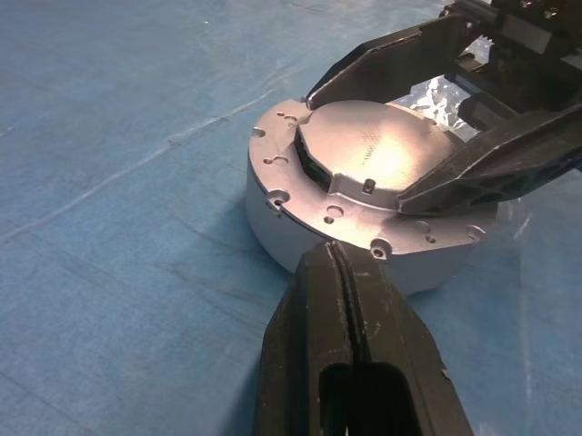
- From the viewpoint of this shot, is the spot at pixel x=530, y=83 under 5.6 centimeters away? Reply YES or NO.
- NO
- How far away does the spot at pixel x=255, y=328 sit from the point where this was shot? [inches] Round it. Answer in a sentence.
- The spot at pixel x=255, y=328 is at a depth of 4 inches.
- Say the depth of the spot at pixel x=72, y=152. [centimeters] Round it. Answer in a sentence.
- From where the picture was taken, the spot at pixel x=72, y=152 is about 17 centimeters away.
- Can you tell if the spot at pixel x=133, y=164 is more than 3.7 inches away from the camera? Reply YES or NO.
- YES
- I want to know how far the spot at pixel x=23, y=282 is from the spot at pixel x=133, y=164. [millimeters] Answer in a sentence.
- The direct distance between the spot at pixel x=23, y=282 and the spot at pixel x=133, y=164 works out to 71 millimeters.
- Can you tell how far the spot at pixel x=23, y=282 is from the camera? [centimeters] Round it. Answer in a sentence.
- The spot at pixel x=23, y=282 is at a depth of 12 centimeters.
